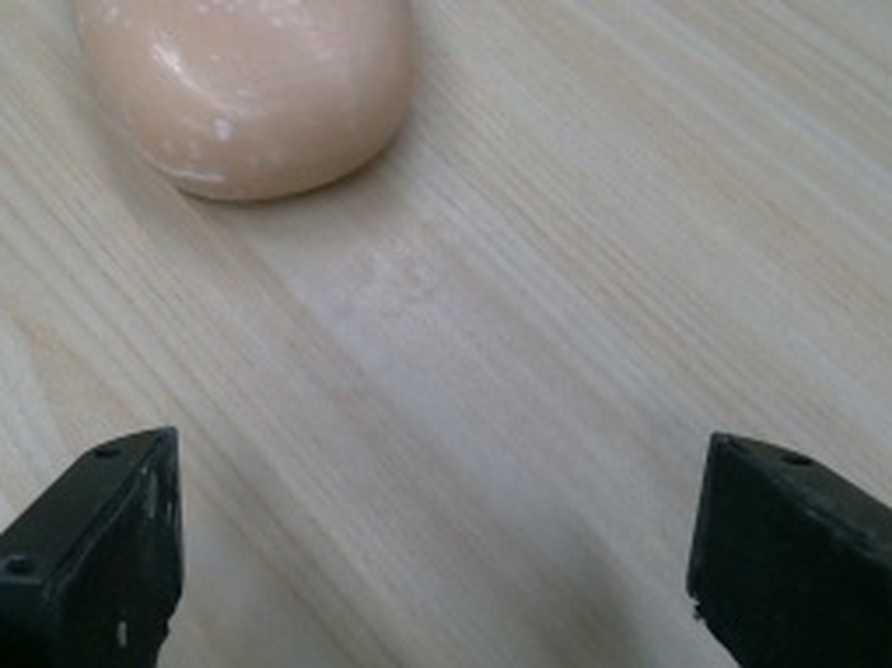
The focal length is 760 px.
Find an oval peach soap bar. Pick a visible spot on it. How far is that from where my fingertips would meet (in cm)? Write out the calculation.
Where the fingertips would meet: at (422, 463), depth: about 11.2 cm
Oval peach soap bar: at (253, 89), depth: about 12.1 cm
Forward = object depth - fingertip depth = 12.1 - 11.2 = 0.9 cm
Right of the fingertips: about -2.6 cm
Down from the fingertips: about -5.9 cm
Straight-line distance = sqrt(forward^2 + right^2 + down^2) = sqrt(0.9^2 + (-2.6)^2 + (-5.9)^2) = 6.5 cm
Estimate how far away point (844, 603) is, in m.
0.069
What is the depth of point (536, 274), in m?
0.138
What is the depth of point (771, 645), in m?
0.080
